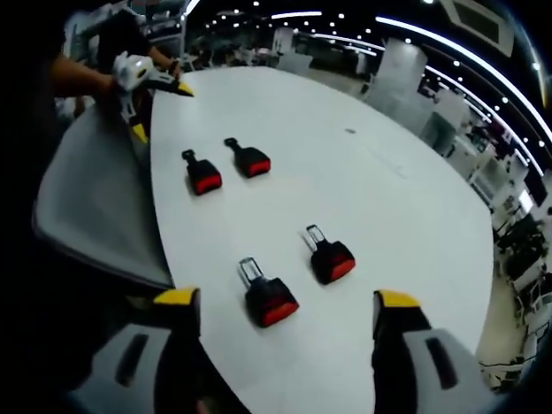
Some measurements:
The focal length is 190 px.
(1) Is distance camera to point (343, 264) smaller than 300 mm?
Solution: yep
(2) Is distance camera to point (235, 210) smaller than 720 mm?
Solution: yep
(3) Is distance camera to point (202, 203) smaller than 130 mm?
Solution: nope
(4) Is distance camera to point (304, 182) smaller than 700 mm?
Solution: yep
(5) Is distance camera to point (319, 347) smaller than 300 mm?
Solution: yep
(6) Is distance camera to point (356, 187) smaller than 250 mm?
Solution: nope
